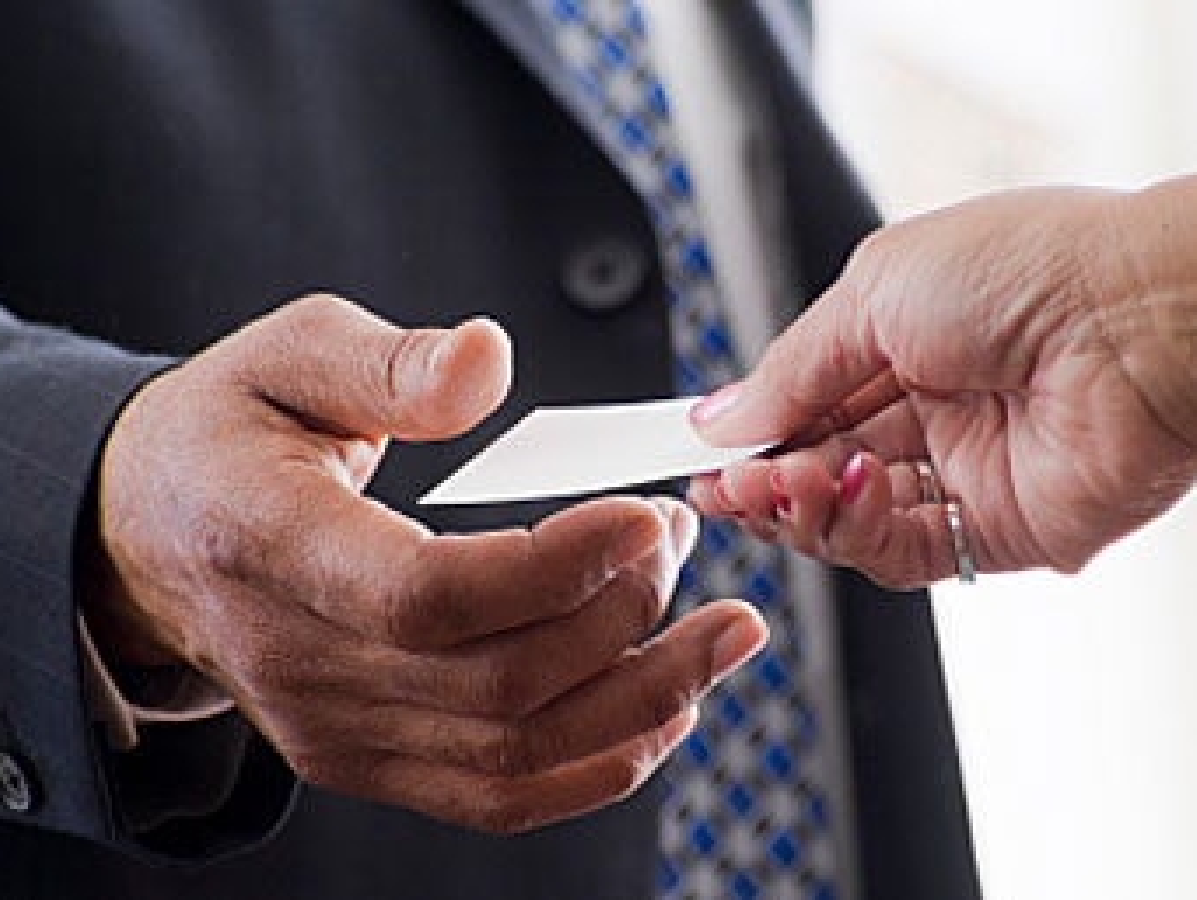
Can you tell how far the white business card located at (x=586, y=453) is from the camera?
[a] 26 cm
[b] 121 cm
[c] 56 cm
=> [c] 56 cm
